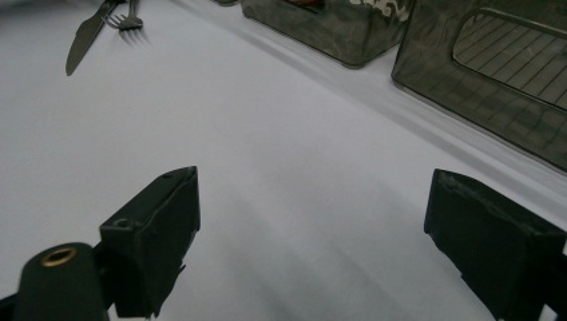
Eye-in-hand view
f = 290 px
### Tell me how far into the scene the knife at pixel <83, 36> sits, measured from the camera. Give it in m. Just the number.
0.279

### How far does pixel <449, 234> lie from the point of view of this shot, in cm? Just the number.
8.6

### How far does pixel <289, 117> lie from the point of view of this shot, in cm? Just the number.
19.2

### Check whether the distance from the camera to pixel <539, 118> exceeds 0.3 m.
No

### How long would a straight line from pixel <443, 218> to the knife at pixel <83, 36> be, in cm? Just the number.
33.8

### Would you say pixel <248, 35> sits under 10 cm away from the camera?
No

